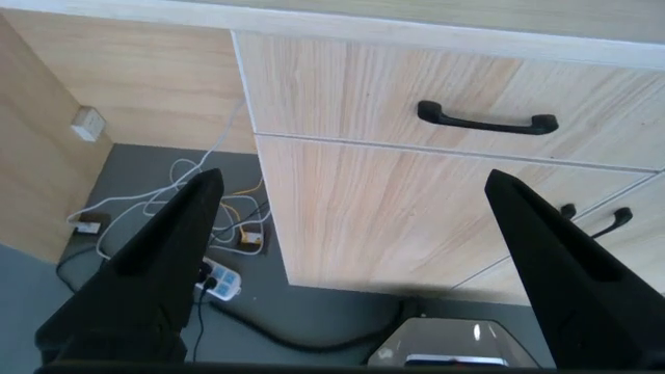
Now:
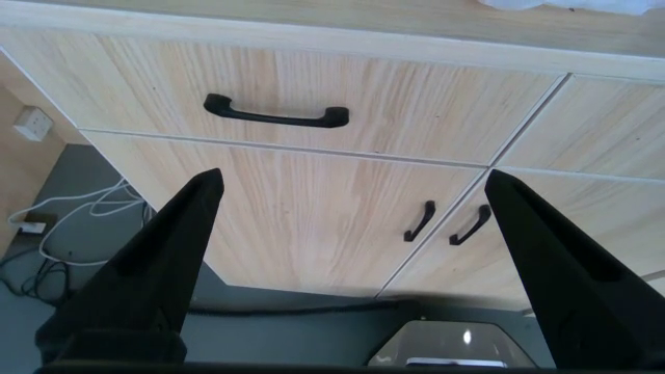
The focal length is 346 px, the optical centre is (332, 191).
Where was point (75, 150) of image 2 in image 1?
[125, 150]
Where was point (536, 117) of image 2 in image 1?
out of view
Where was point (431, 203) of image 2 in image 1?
[570, 206]
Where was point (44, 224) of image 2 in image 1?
[98, 224]
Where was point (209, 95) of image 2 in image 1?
[422, 101]
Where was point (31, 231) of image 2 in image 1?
[87, 230]
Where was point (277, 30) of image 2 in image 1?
[545, 40]
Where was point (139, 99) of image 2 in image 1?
[344, 105]
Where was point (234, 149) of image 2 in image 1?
[406, 153]
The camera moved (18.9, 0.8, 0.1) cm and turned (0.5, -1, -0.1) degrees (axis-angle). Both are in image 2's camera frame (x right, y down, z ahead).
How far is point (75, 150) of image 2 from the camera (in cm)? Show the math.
Same point in image 1: (125, 150)
Lens distortion: small
Without the rotation = (125, 150) rotated by (-0.5, 1, 0.1) degrees = (133, 153)
Disparity in x = 133 - 75 = 58 px
Pixels from centre = 133 - 332 = -199 px
Depth = (focal length * move right - pixels from centre * move ahead) / disparity = (346 * 18.9 - (-199) * 0.1) / 58 = (6539.4 - (-19.9)) / 58 = 6559.3 / 58 = 113.1 cm
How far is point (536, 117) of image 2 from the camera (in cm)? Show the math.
Same point in image 1: out of view, so can't triangulate
Estimated depth: about 29.3 cm
